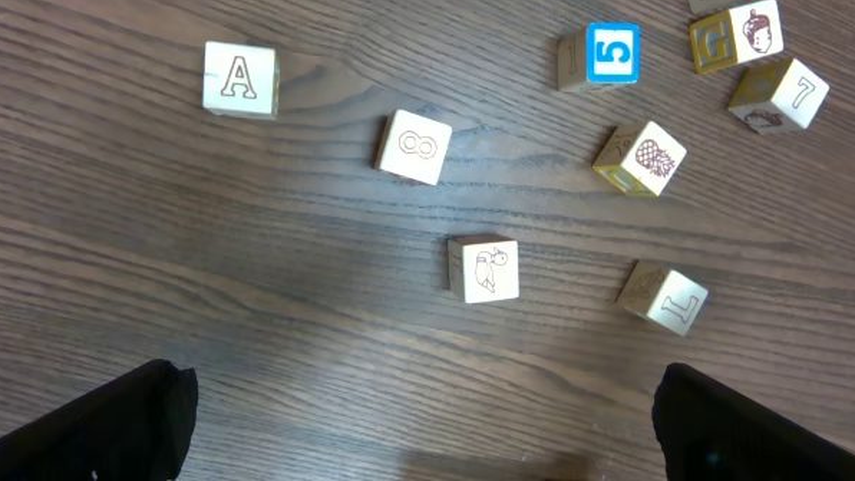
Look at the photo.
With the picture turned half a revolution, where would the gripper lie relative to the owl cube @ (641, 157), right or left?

Right.

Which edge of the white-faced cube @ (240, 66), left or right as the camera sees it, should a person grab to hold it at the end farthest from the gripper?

Left.

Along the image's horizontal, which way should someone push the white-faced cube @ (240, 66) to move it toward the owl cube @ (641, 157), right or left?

Right.

